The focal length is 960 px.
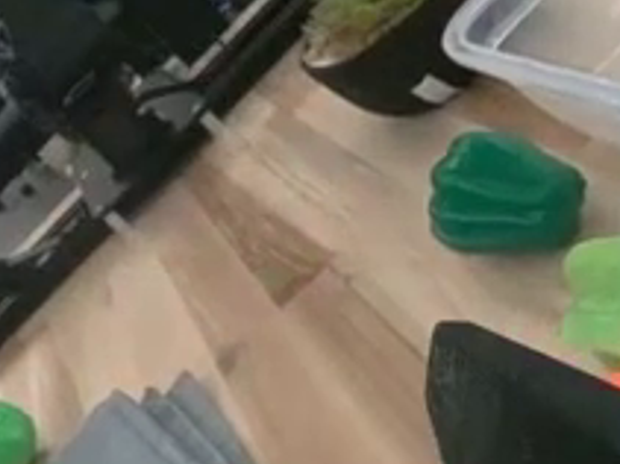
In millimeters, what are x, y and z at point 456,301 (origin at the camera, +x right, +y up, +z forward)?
(56, -27, 404)

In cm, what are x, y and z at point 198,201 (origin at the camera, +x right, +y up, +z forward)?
(-7.9, 2.2, 66.7)

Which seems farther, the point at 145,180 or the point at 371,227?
the point at 145,180

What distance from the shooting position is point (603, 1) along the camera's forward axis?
1.544 feet

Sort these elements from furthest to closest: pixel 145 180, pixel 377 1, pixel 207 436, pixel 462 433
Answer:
pixel 145 180 > pixel 377 1 > pixel 207 436 > pixel 462 433

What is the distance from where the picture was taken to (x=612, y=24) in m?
0.463

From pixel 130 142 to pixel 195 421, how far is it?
340mm

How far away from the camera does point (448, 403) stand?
0.353ft

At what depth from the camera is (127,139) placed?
0.743 meters

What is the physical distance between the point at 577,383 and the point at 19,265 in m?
0.700

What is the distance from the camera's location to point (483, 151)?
382 millimetres

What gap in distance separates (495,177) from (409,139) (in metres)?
0.148

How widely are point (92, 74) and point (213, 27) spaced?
47.6cm

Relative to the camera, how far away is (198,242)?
0.615 meters

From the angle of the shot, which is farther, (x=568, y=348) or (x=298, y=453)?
(x=298, y=453)

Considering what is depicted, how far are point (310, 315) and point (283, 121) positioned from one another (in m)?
0.220

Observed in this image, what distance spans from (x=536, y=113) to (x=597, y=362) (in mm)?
158

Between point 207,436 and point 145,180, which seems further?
point 145,180

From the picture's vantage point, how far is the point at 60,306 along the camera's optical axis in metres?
0.717

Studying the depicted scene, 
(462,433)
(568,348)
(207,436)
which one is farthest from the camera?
(207,436)

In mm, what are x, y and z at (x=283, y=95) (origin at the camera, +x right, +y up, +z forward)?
(-21, 98, 692)

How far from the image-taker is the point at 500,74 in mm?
364

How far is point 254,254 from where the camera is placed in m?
0.553
